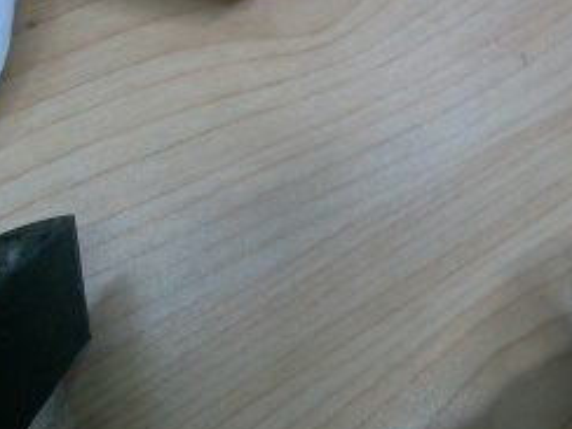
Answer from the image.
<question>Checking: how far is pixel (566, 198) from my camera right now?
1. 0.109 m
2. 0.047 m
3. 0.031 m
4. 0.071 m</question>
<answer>1. 0.109 m</answer>
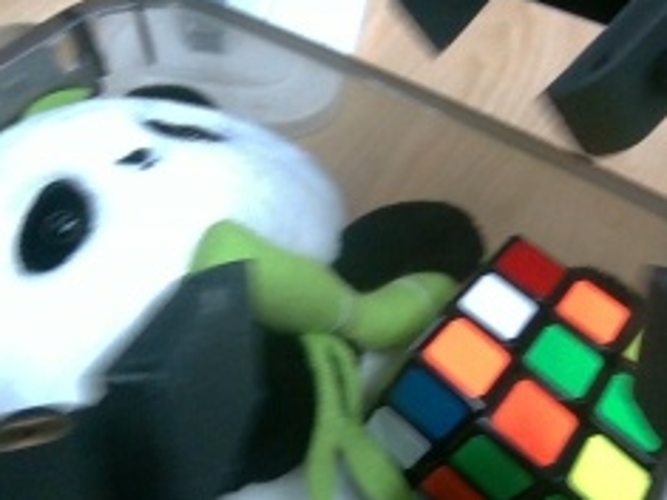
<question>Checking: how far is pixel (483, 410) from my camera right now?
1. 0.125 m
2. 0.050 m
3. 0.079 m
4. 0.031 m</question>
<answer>1. 0.125 m</answer>
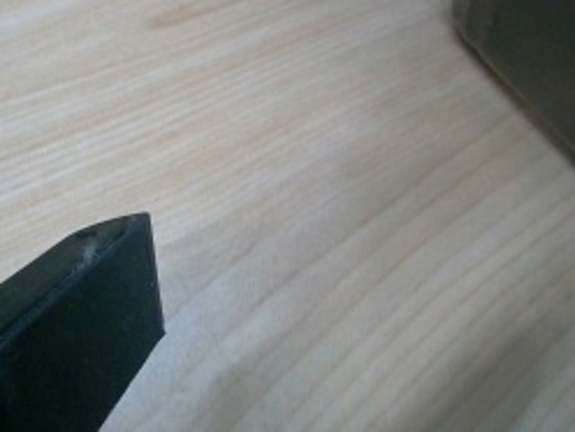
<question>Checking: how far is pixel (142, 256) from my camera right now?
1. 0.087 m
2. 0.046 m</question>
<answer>1. 0.087 m</answer>
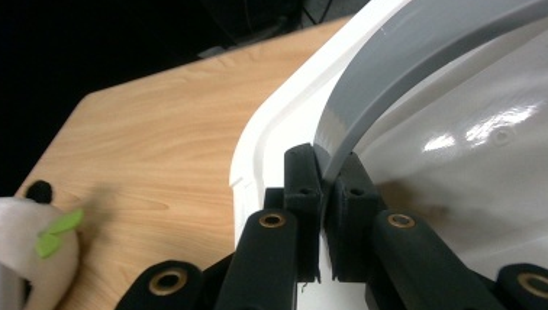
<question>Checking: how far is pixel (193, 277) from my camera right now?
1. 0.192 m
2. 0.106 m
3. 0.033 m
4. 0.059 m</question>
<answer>4. 0.059 m</answer>
